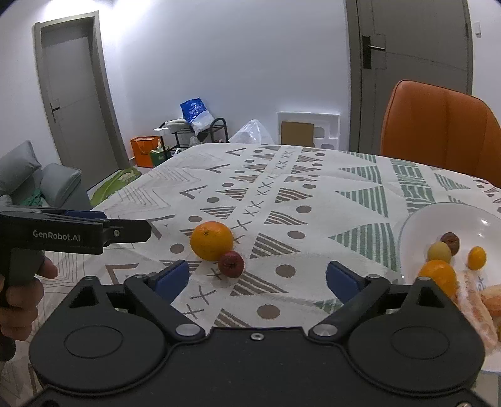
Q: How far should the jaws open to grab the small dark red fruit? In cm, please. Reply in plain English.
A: For the small dark red fruit, the width is 2.3 cm.
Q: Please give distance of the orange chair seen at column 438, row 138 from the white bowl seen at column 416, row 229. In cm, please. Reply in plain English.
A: The straight-line distance between the orange chair and the white bowl is 53.2 cm.
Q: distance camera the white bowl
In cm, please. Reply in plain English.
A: Measured from the camera, the white bowl is 19.1 cm away.
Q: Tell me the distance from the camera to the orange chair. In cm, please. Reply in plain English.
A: From the viewpoint of this photo, the orange chair is 50.5 cm away.
